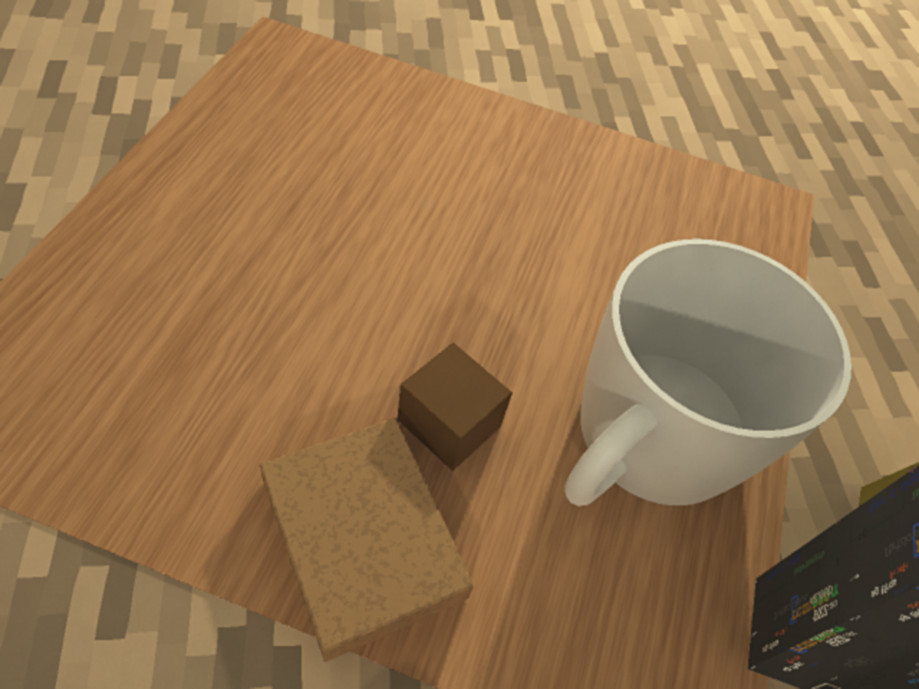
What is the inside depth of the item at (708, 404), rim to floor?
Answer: 66 mm
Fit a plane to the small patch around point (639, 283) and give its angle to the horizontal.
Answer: 88 deg
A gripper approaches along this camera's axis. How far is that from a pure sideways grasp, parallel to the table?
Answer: 55 deg
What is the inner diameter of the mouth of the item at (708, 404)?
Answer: 79 mm
